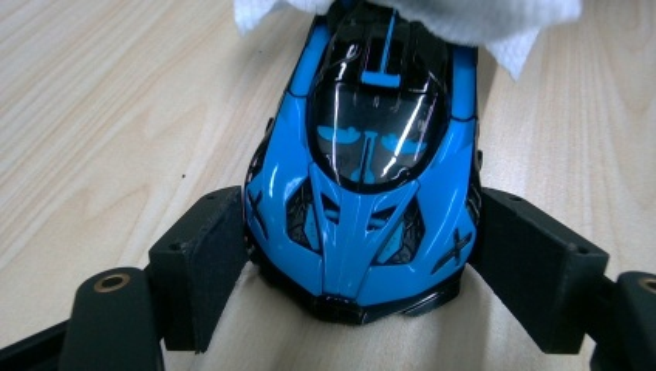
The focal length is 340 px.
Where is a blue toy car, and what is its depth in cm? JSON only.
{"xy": [362, 186], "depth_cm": 8.7}
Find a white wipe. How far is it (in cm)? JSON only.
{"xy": [497, 25], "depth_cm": 10.9}
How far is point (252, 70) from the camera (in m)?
0.152
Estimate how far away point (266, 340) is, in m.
0.100
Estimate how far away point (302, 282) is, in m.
0.093
